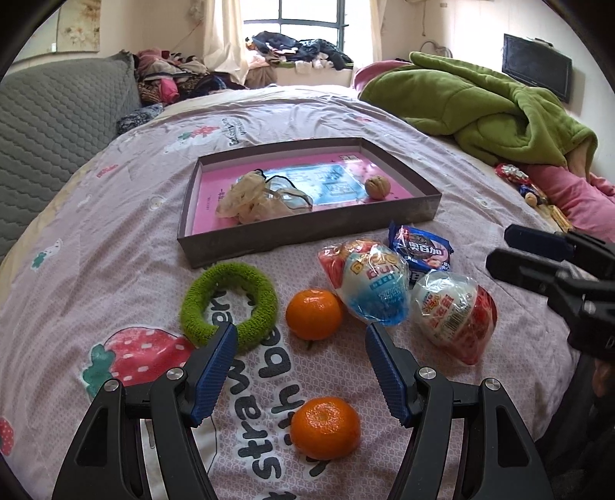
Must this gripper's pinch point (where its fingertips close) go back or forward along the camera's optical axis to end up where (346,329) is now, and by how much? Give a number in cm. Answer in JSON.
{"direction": "forward", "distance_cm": 3.3}

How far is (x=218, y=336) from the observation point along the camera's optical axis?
0.098 metres

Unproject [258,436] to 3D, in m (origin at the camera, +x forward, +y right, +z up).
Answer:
(0.115, -0.028, -0.106)

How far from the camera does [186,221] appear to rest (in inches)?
9.16

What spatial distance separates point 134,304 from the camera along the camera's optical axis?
17.5 cm

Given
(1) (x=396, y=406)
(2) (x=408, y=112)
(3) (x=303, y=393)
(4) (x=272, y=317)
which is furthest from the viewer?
(2) (x=408, y=112)

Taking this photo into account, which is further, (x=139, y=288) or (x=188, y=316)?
(x=139, y=288)

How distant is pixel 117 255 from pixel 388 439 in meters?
0.315

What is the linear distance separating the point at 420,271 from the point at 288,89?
1.456 m

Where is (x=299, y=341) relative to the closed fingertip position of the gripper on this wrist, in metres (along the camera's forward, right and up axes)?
(0.027, -0.003, -0.018)

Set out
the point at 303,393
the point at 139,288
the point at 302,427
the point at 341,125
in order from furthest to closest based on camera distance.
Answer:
the point at 341,125, the point at 139,288, the point at 303,393, the point at 302,427

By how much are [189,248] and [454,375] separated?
246 mm

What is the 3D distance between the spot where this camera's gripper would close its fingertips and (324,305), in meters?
0.024

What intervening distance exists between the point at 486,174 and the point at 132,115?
5.082 feet

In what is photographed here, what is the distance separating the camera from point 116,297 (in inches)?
7.06

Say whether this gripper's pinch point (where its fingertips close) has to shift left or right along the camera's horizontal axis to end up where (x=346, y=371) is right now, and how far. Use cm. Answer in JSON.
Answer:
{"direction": "right", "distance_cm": 2.8}

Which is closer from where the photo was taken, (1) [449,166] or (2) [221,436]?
(2) [221,436]

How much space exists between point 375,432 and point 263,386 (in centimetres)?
7.8

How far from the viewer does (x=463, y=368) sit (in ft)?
0.453

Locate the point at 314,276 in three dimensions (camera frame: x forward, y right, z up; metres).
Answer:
(0.198, 0.009, -0.010)

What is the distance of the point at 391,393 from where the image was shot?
0.250 feet

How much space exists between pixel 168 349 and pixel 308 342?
0.103m

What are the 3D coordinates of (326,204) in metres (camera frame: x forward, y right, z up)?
(0.275, 0.026, 0.070)

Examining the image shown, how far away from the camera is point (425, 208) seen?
254mm

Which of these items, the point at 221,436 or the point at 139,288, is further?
the point at 139,288

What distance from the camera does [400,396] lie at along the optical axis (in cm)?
6.8

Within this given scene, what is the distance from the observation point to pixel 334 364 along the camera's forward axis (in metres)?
0.148
